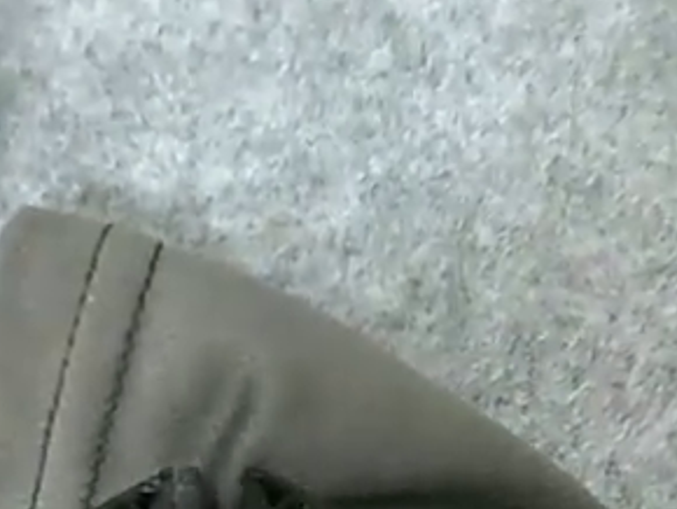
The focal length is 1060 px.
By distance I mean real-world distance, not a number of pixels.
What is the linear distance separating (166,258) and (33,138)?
0.96 inches

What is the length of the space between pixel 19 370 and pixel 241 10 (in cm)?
5.2

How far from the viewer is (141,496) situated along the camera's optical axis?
12.0 cm

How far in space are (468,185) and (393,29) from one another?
22mm

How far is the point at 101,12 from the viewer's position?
131mm

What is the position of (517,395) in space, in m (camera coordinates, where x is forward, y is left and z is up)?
(0.141, -0.023, -0.019)

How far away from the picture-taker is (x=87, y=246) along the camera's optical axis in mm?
124

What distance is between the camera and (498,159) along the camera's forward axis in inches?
5.46

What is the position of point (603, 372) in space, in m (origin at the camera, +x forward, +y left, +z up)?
(0.143, -0.035, -0.016)

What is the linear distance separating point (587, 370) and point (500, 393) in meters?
0.012

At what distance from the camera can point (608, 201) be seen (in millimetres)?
141

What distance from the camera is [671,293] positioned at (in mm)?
143

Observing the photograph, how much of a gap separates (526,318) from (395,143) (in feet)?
0.093

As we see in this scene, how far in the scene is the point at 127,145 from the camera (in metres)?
0.133

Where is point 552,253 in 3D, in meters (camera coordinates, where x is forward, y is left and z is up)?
(0.141, -0.027, 0.000)

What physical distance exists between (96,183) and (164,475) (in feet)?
0.124

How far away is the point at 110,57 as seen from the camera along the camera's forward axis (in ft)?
0.432

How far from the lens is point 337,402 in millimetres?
128
